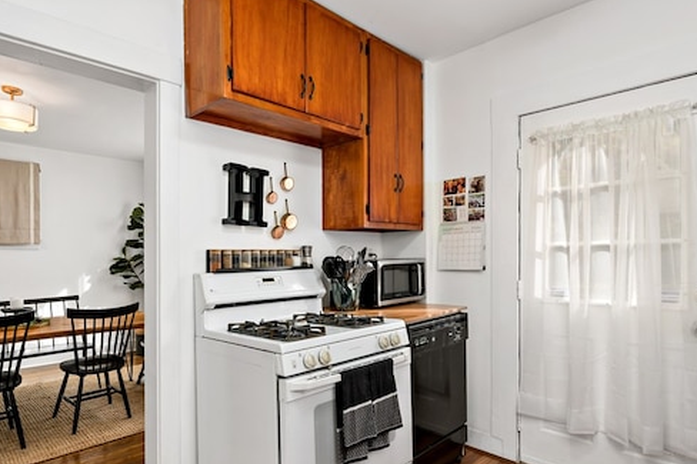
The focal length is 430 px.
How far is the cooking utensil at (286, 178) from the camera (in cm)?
260.7
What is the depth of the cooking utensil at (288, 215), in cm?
261.4
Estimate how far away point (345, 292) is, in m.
2.70
